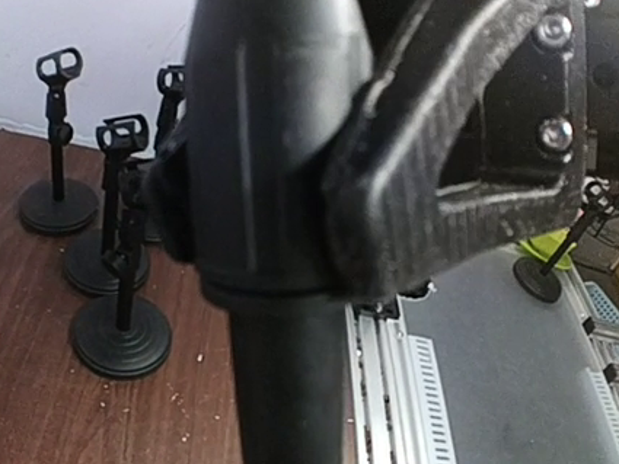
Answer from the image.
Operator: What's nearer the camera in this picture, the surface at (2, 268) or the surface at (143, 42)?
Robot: That's the surface at (2, 268).
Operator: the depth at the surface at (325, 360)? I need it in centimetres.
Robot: About 6.1 cm from the camera.
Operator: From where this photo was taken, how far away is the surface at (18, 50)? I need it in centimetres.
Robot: About 70.6 cm from the camera.
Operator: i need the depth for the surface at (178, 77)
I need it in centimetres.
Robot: Estimated at 54.3 cm.
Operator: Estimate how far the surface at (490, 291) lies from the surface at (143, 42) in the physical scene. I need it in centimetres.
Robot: Roughly 71.1 cm in a straight line.
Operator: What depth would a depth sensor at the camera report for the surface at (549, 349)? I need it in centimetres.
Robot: Maybe 74.3 cm.
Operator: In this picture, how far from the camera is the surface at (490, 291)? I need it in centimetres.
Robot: 80.9 cm or so.
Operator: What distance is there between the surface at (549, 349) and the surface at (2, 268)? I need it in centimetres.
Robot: 82.9 cm or so.
